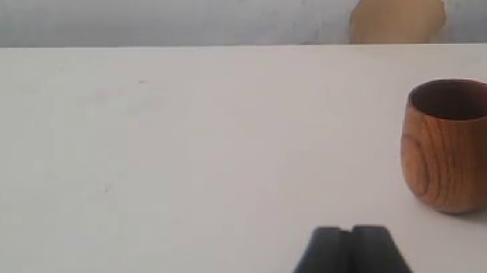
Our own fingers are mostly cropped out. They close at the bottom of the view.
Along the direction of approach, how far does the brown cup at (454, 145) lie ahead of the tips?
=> Around 26.7 centimetres
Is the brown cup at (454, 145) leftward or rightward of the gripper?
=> Right
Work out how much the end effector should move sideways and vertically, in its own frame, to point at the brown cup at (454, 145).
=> Right: 7.0 centimetres / down: 10.3 centimetres
